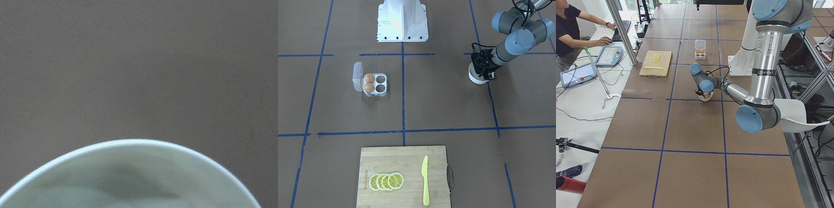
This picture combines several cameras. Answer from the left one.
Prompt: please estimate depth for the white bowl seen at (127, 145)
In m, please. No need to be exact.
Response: It's roughly 0.12 metres from the lens.

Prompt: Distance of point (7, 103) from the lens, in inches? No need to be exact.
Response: Depth: 6 inches.

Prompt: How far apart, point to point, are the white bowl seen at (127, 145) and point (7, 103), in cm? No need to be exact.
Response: I get 6 centimetres.

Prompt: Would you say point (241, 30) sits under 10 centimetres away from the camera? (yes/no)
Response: no

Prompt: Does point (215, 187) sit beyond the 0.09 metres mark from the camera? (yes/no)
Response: yes

